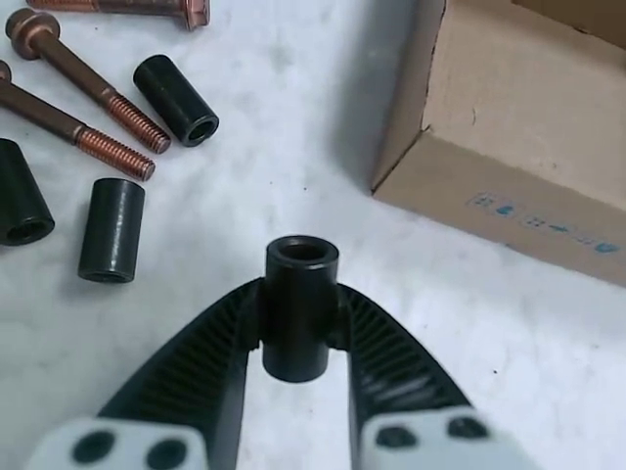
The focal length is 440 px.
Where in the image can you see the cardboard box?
[509,147]

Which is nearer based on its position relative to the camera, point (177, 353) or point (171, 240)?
point (177, 353)

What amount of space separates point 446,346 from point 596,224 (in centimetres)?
6.1

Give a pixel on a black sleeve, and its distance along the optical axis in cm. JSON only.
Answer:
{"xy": [301, 284], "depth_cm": 11.2}

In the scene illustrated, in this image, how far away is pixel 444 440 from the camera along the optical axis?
0.076 metres

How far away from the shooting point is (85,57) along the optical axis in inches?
7.13

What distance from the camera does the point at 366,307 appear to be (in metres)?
0.118

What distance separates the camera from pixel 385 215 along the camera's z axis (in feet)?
0.552

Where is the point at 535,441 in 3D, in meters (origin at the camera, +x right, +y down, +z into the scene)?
(0.075, 0.069, 0.146)

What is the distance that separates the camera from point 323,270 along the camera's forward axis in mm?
112

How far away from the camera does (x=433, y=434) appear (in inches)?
3.02

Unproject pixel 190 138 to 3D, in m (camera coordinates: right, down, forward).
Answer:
(-0.043, -0.034, 0.164)

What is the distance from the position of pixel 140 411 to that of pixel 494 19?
220mm

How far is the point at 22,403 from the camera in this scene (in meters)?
0.134

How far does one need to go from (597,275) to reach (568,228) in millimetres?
37

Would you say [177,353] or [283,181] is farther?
[283,181]

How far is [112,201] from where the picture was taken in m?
0.144

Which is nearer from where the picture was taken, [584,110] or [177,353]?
[177,353]

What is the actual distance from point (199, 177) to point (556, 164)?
145 mm
